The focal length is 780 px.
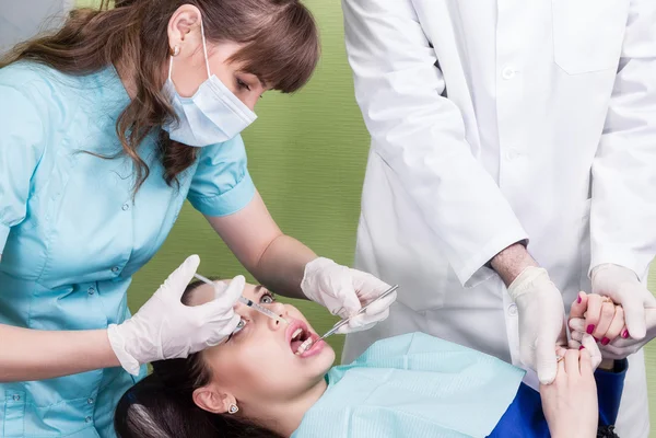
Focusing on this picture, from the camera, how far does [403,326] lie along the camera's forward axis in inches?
70.0

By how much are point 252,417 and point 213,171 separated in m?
0.53

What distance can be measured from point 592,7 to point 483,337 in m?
0.70

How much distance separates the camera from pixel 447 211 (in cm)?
145

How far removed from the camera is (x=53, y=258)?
1.41 metres

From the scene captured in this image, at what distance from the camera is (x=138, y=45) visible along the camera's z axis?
1.46 metres

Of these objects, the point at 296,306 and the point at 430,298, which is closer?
the point at 430,298

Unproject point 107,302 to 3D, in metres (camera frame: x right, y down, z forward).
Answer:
(-0.44, 0.17, 1.57)

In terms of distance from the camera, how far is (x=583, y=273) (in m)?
1.62

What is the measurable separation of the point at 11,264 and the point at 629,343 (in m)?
1.12

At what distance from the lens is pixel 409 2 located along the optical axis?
1562 millimetres

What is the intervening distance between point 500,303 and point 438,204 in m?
0.30

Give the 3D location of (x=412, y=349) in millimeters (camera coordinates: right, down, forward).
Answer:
(173, 267, 1602)

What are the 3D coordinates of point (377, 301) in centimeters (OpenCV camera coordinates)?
(10, 17, 158)

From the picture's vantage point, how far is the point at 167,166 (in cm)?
157

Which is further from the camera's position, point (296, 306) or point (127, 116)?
point (296, 306)

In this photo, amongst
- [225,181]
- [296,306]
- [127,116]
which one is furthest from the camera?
[296,306]

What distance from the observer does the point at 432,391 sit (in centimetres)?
150

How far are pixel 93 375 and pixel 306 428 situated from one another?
459 millimetres

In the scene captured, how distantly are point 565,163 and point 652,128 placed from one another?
169mm

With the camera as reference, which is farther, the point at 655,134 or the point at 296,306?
the point at 296,306

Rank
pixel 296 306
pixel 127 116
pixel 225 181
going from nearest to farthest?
1. pixel 127 116
2. pixel 225 181
3. pixel 296 306

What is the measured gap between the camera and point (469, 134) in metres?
1.57
